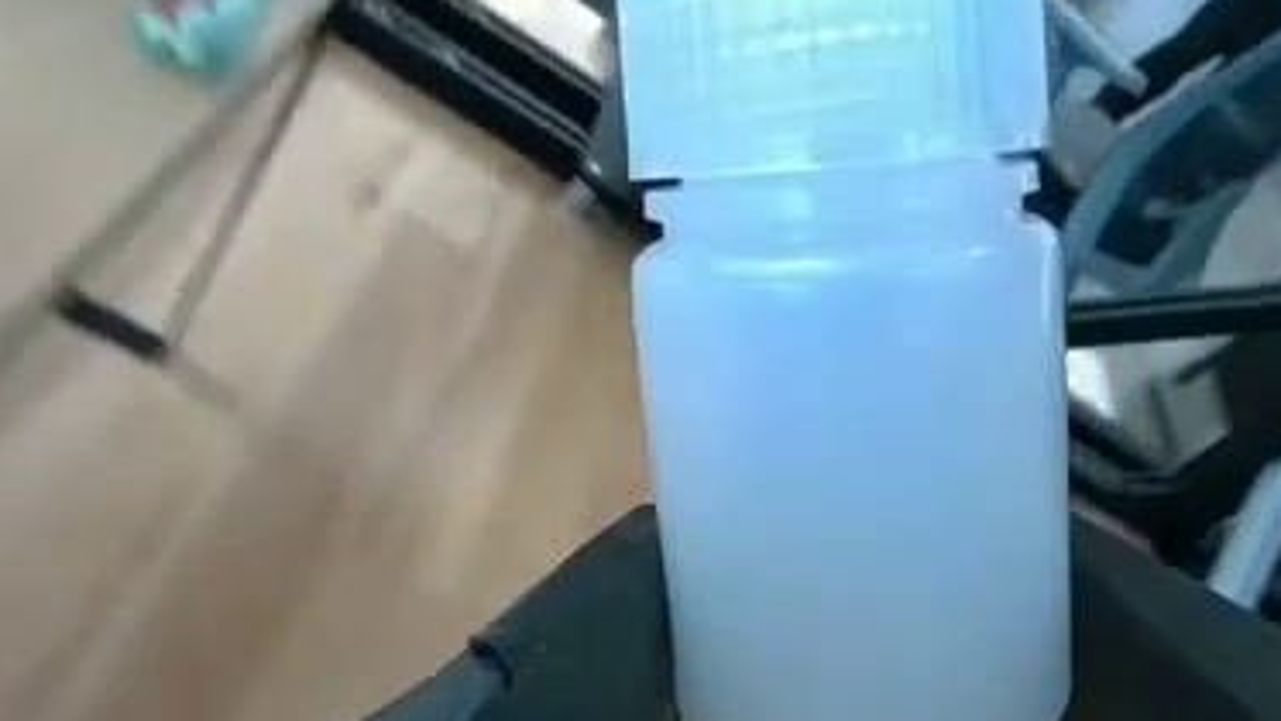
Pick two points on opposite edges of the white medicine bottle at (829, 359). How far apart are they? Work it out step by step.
Physical span ≈ 3.4 cm
Edges: (640, 372), (1065, 344)
Span in the image = √((1065 - 640)² + (372 - 344)²) = 426 px
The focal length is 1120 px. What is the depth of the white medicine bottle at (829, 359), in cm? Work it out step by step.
Depth = focal length × physical span / span in the image = 1120 × 3.4 / 426 = 8.9 cm
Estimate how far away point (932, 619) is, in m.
0.09
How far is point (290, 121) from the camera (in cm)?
47.1
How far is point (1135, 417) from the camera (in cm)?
76.0
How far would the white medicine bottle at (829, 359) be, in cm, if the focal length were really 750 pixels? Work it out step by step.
Depth = focal length × physical span / span in the image = 750 × 3.4 / 426 = 6.0 cm
